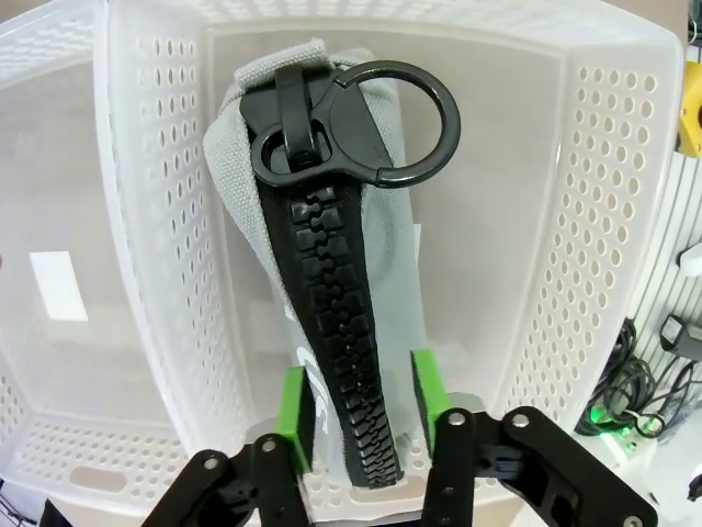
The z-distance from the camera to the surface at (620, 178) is 6 inches.
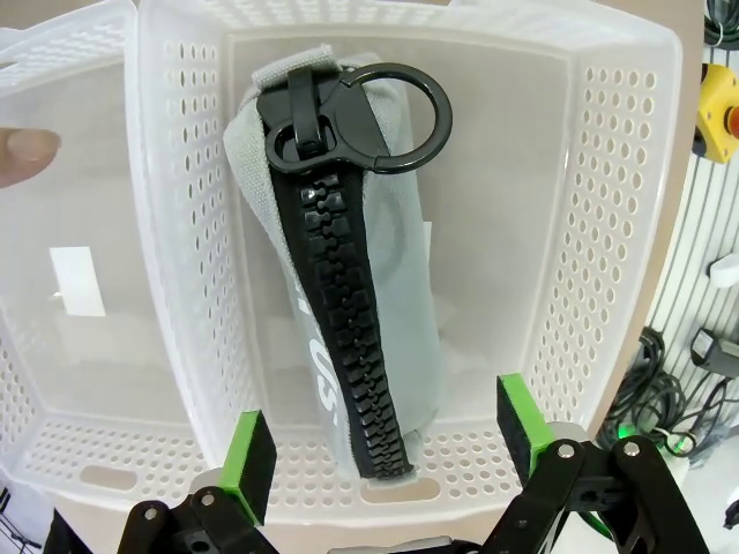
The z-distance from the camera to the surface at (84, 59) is 6 inches.
